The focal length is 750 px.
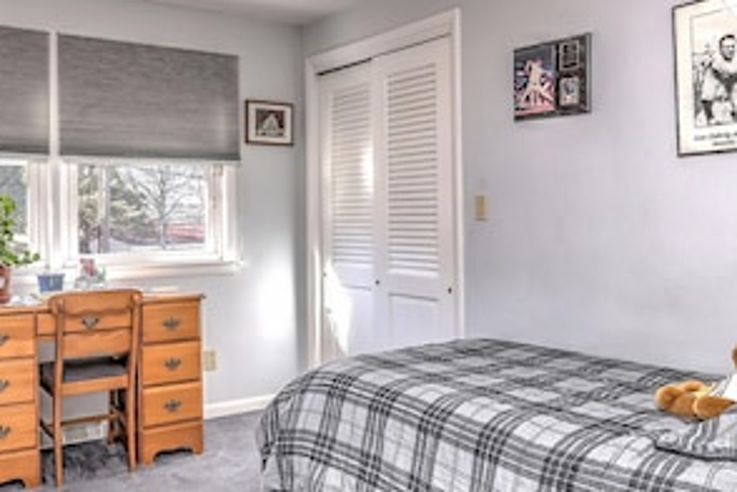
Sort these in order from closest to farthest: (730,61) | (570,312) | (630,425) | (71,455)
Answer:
(630,425)
(730,61)
(570,312)
(71,455)

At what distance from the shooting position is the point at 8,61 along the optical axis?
3.64 meters

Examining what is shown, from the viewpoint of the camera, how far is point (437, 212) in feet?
12.3

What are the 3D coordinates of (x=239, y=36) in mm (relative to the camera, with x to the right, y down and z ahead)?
(-782, -1263, 4430)

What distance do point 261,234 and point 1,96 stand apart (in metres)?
1.64

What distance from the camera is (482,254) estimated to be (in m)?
3.48

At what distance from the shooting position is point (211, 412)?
4.39 m

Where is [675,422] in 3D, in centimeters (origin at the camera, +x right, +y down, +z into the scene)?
(81, 47, 202)

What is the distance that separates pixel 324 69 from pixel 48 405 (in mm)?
2431

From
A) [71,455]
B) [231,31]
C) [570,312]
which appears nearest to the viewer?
[570,312]

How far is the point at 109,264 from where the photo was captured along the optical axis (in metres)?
4.02

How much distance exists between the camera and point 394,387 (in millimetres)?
2379

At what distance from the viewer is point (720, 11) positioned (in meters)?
2.53

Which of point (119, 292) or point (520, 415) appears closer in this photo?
point (520, 415)

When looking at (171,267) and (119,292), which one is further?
(171,267)

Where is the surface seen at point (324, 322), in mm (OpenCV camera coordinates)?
(-275, 464, 4568)

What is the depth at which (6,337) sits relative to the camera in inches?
125

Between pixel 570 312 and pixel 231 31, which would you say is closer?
pixel 570 312

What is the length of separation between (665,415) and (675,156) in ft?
3.39

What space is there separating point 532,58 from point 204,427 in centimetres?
256

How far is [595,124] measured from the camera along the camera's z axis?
9.78ft

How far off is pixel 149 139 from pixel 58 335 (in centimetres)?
128

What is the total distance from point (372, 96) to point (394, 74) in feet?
0.70
